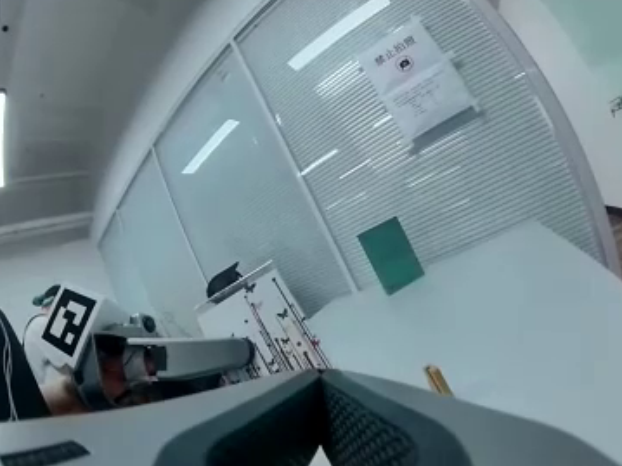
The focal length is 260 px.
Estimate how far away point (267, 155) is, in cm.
138.8
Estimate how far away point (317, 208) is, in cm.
130.8
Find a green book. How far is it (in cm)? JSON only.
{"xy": [387, 246], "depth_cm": 96.1}
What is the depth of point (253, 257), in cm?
159.0
